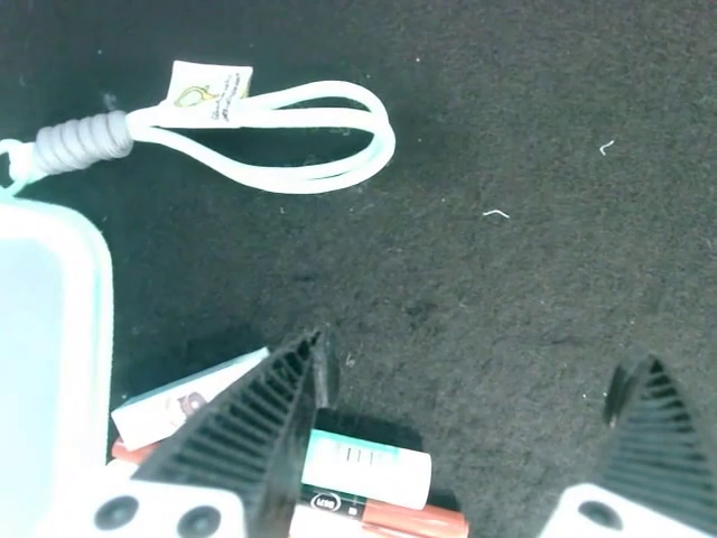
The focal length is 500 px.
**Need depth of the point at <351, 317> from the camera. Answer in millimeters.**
200

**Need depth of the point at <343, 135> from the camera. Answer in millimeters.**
194

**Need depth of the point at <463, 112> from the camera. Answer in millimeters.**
192

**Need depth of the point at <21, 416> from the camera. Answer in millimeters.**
204

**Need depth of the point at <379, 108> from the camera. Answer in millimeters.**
184

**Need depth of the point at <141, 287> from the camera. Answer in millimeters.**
201

